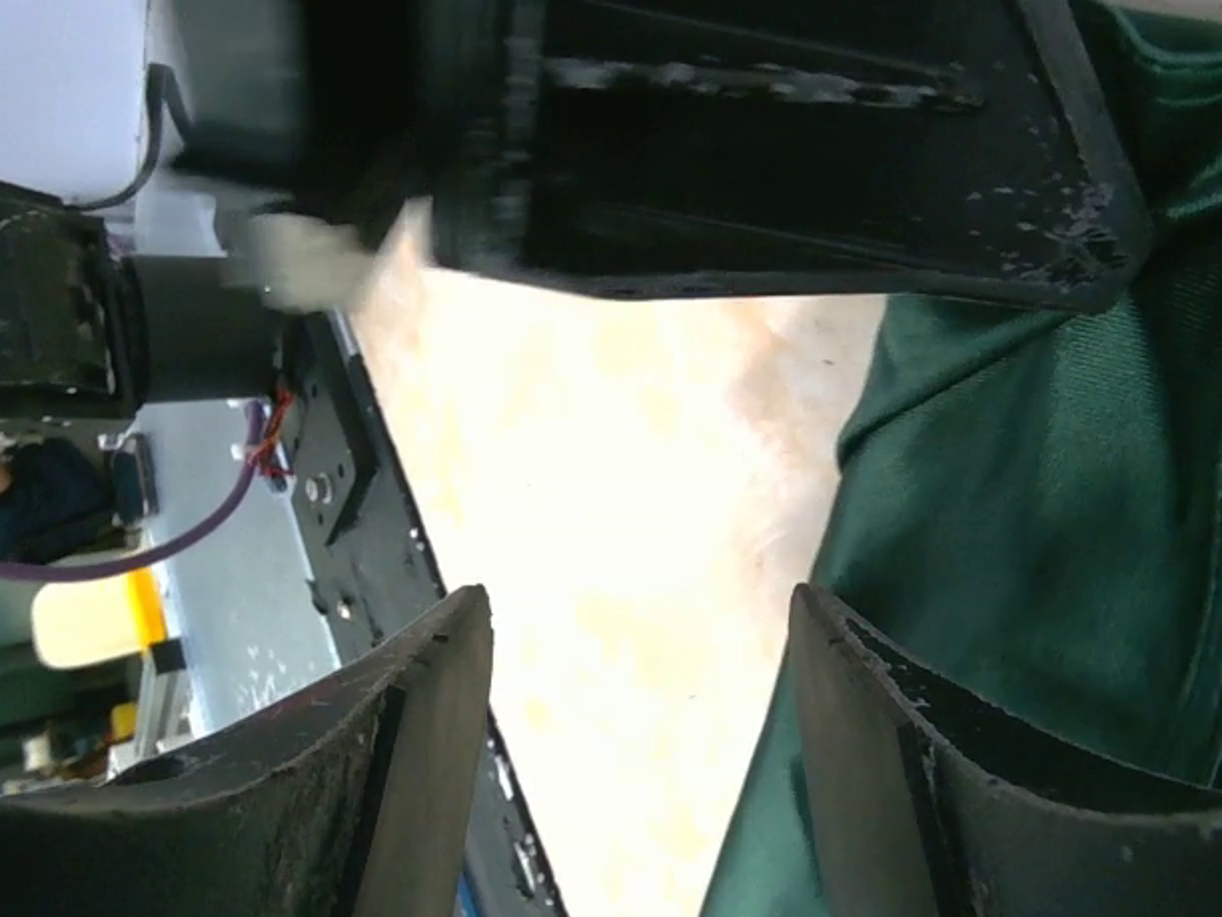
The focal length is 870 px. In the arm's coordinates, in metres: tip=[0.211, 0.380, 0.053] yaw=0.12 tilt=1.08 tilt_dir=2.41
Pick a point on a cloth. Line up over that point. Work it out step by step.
Cloth: at (1171, 524)
Spot straight below the gripper: (799, 568)
Offset right in the picture ≈ 0.072 m
Offset up in the picture ≈ 0.022 m
Picture right, in the arm's axes = (cos(yaw), sin(yaw)) = (cos(0.12), sin(0.12)) = (0.993, 0.120)
Picture up, in the arm's axes = (-sin(yaw), cos(yaw)) = (-0.120, 0.993)
Move = offset right * picture right + offset up * picture up = 0.072 * (0.993, 0.120) + 0.022 * (-0.120, 0.993) = (0.069, 0.030) m
New position = tip + move = (0.211, 0.380) + (0.069, 0.030) = (0.280, 0.410) m
Distance to move = sqrt(0.069^2 + 0.030^2) = 0.075 m
Lined up to begin with (within 0.02 m)? 0.075 >= 0.02, so no
